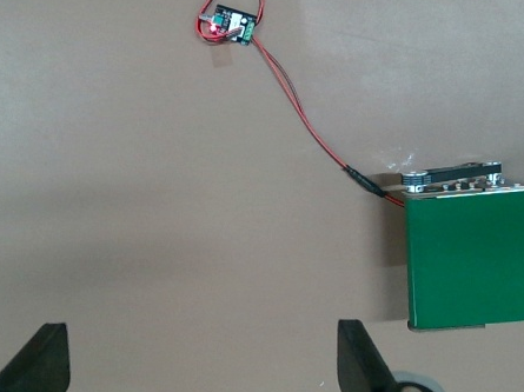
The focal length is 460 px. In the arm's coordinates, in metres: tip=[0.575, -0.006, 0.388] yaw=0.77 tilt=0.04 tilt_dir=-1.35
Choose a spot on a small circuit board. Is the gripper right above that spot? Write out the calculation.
Small circuit board: at (226, 18)
Spot straight below the gripper: (233, 170)
Offset right in the image ≈ -0.004 m
Offset up in the image ≈ 0.178 m
Image right, in the arm's axes = (cos(yaw), sin(yaw)) = (cos(0.77), sin(0.77)) = (0.718, 0.696)
Image up, in the arm's axes = (-sin(yaw), cos(yaw)) = (-0.696, 0.718)
Move = offset right × image right + offset up × image up = -0.004 × (0.718, 0.696) + 0.178 × (-0.696, 0.718) = (-0.127, 0.125) m
Goal = tip + move = (0.575, -0.006) + (-0.127, 0.125) = (0.448, 0.119) m
Distance to move = √((-0.127)² + 0.125²) = 0.178 m
Lined up (within 0.02 m)? 0.178 ≥ 0.02, so no
